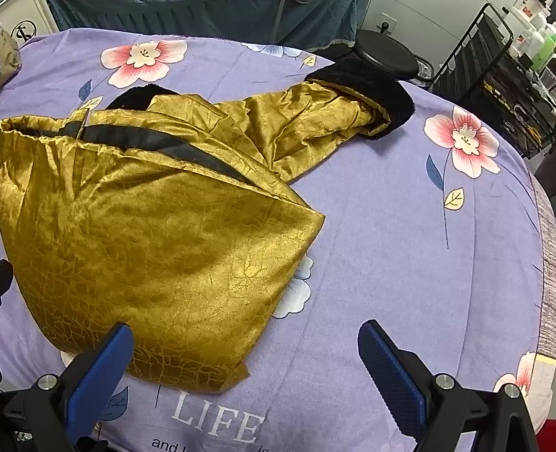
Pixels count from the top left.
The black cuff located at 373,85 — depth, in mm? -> about 354 millimeters
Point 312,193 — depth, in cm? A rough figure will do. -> about 36 centimeters
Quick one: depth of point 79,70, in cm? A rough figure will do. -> about 40 centimeters
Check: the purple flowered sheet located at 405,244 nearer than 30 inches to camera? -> yes
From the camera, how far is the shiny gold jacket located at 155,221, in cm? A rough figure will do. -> about 20 centimeters
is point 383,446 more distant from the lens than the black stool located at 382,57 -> no
